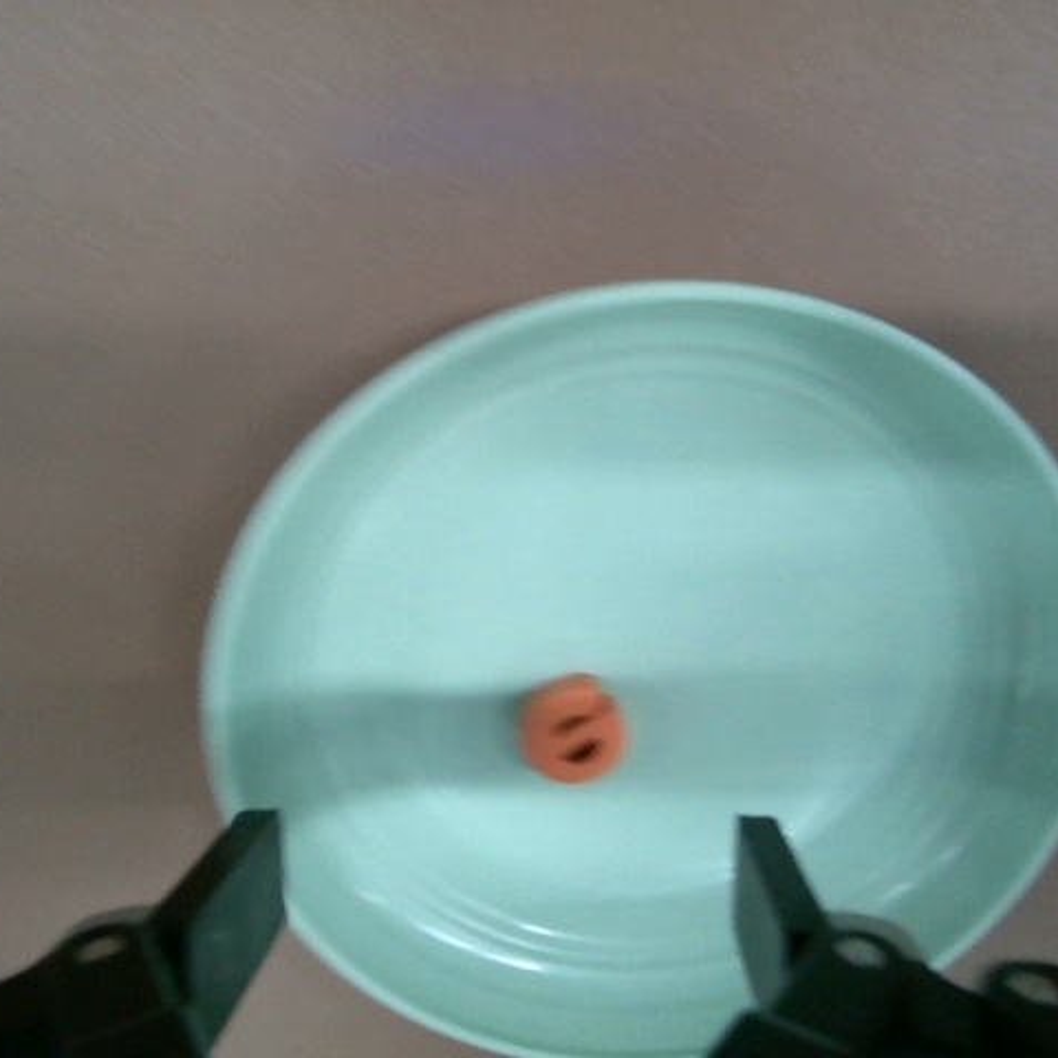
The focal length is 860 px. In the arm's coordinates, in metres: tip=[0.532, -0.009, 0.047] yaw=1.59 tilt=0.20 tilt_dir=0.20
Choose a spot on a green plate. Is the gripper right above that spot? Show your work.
Green plate: pixel (739, 505)
Spot straight below the gripper: (518, 722)
Error right in the image ≈ 0.052 m
Error up in the image ≈ 0.053 m
Image right, in the arm's axes = (cos(yaw), sin(yaw)) = (cos(1.59), sin(1.59)) = (-0.019, 1.000)
Image up, in the arm's axes = (-sin(yaw), cos(yaw)) = (-1.000, -0.019)
Move = error right × image right + error up × image up = 0.052 × (-0.019, 1.000) + 0.053 × (-1.000, -0.019) = (-0.054, 0.051) m
Target = tip + move = (0.532, -0.009) + (-0.054, 0.051) = (0.478, 0.042) m
Length of the move = √((-0.054)² + 0.051²) = 0.074 m
Lined up (within 0.02 m)? 0.074 ≥ 0.02, so no
